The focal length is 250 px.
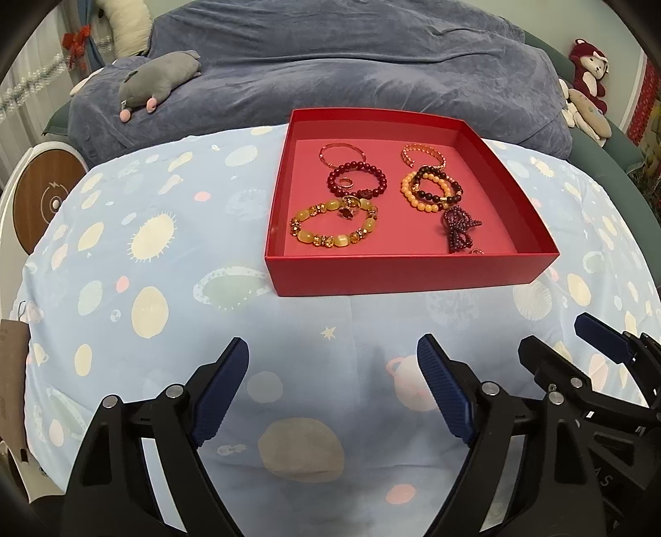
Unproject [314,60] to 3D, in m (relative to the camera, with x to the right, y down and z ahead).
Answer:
(-0.067, -0.820, 0.754)

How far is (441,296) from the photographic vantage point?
0.19 metres

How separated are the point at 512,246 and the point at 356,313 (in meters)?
0.18

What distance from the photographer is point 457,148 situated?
312 mm

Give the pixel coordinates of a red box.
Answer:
(405,271)

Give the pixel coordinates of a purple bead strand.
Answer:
(459, 229)

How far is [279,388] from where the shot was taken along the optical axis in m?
0.15

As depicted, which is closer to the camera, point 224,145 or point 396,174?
point 396,174

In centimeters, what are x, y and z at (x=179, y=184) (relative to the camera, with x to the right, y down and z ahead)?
(-19.1, -10.7, 26.7)

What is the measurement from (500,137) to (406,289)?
0.94 metres

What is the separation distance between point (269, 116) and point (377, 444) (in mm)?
843

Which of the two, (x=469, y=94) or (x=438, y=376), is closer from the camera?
(x=438, y=376)

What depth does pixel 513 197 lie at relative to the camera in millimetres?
211

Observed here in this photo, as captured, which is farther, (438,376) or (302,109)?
(302,109)

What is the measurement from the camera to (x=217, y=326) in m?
0.17

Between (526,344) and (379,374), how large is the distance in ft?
0.32

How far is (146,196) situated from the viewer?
0.26 meters

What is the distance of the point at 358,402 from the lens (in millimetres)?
147

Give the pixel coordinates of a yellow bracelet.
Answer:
(335, 223)

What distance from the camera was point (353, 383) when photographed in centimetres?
15.5

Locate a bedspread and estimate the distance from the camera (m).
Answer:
[165, 289], 0.189 m
